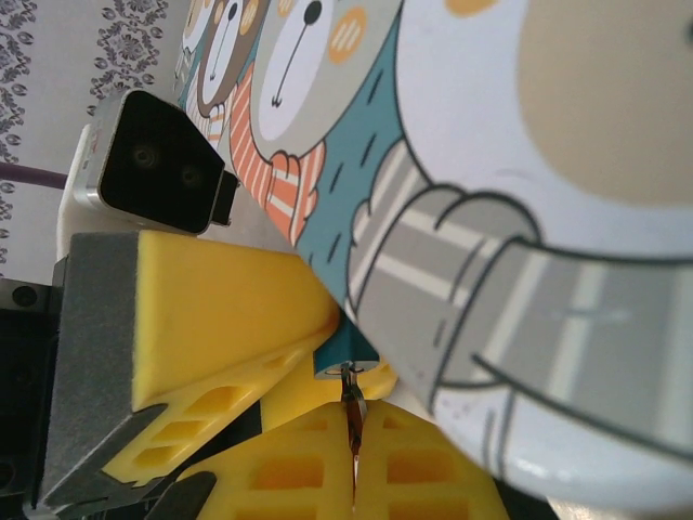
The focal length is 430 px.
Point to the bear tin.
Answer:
[487, 163]

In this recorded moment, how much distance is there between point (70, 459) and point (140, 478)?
0.020 m

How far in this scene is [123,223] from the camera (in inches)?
5.79

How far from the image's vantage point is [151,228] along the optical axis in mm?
151

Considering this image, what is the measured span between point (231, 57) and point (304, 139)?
49mm

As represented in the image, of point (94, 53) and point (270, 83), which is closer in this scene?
point (270, 83)

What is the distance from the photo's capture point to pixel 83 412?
0.079 meters

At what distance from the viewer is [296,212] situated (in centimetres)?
6.4

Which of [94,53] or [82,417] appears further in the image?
[94,53]

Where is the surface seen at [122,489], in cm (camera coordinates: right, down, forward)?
(-5.0, 5.0, 9.4)

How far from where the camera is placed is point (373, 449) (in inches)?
2.77

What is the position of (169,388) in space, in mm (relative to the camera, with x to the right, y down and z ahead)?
(-30, 21, 71)

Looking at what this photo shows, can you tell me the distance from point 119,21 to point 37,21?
0.286 ft

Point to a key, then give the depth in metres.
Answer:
(353, 417), 0.082 metres

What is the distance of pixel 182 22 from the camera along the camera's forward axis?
56.1cm

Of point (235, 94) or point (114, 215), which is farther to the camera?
point (114, 215)

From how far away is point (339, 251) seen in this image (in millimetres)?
55

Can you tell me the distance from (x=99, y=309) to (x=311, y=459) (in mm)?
51

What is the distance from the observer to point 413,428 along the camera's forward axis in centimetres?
7.8
